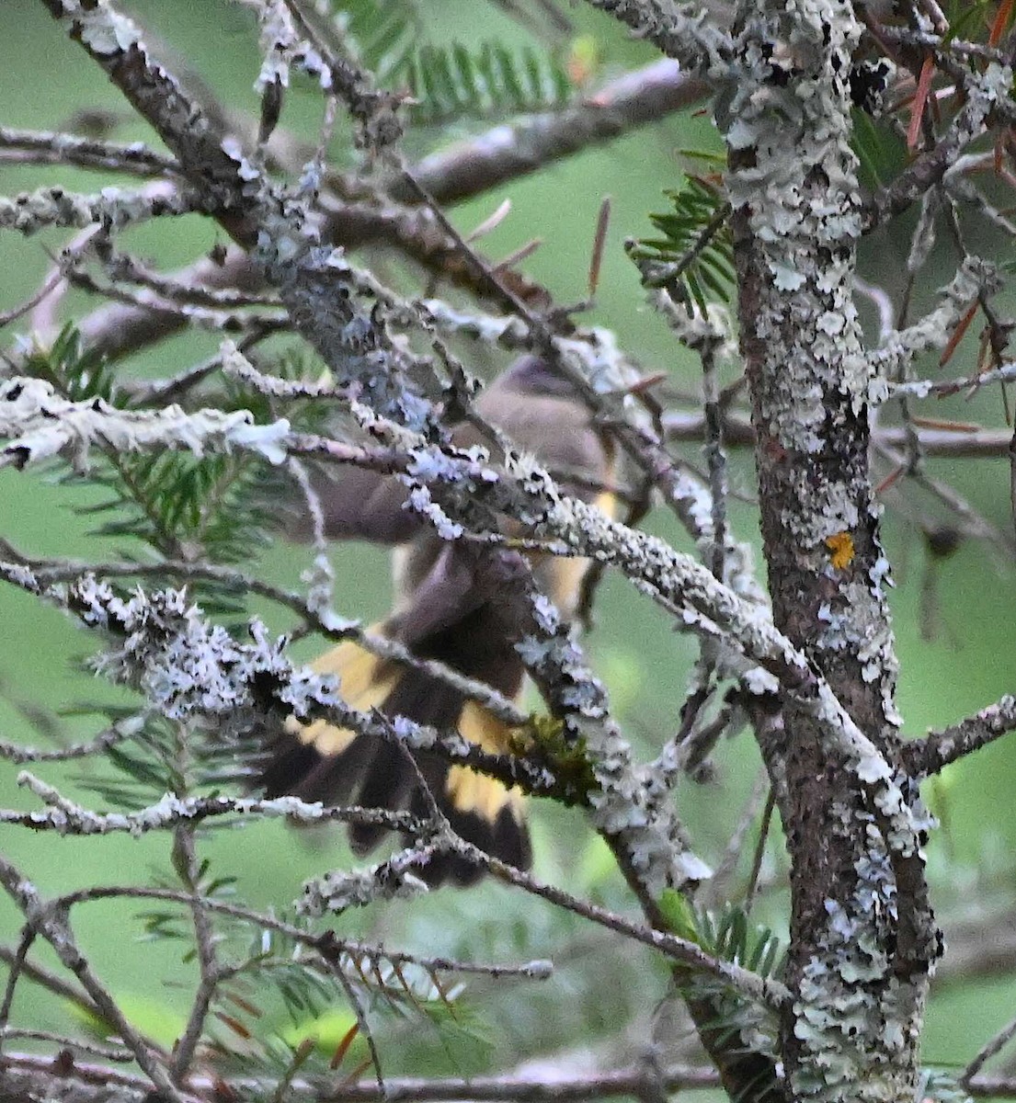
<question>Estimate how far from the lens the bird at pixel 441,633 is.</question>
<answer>47.4 cm.</answer>
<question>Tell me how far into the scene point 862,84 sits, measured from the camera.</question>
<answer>29.5 cm.</answer>
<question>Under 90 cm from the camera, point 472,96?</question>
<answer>Yes.</answer>
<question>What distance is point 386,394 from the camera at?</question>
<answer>30.7 cm.</answer>
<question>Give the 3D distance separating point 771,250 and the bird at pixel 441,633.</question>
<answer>20.1 cm.</answer>
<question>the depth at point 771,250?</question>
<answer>28.9 cm.</answer>
